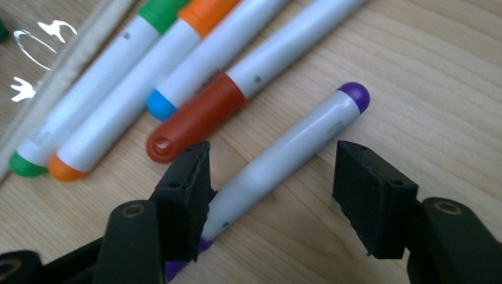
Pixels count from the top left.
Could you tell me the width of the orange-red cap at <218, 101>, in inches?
0.6 in

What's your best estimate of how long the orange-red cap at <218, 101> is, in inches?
1.9 in

